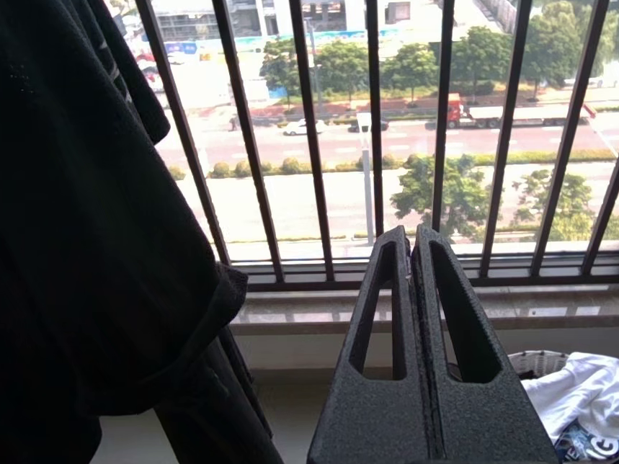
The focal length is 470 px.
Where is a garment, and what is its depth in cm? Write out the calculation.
Position in the image: (584, 403)
Opposite edges: (569, 357), (616, 459)
Apparent size = √((616 − 569)² + (459 − 357)²) = 112 px
True size ≈ 20.9 cm
Depth = focal length × true size / apparent size = 470 × 20.9 / 112 = 87.7 cm
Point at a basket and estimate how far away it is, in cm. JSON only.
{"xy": [542, 362], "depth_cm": 101.6}
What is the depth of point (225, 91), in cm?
94.8
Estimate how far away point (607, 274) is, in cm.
119.1
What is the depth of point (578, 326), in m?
1.184
